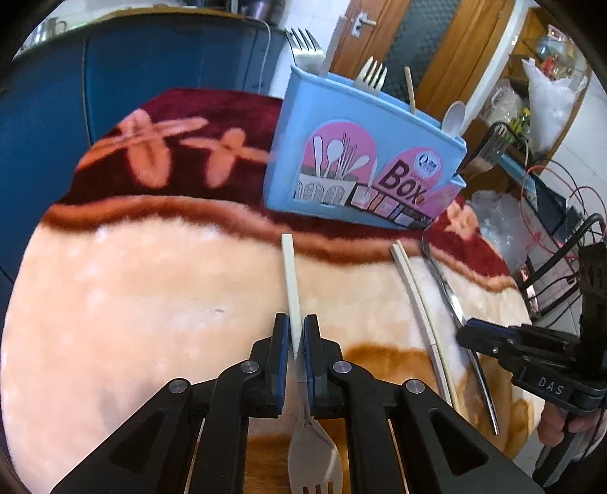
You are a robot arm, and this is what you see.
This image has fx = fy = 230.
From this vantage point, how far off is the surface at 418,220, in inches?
roughly 8 in
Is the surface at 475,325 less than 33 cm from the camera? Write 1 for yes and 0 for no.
1
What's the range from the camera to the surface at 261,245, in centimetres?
roughly 15 cm
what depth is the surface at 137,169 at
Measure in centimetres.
roughly 16 cm
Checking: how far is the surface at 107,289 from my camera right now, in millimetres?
roughly 101 mm
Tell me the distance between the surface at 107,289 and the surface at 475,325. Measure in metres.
roughly 0.26 m
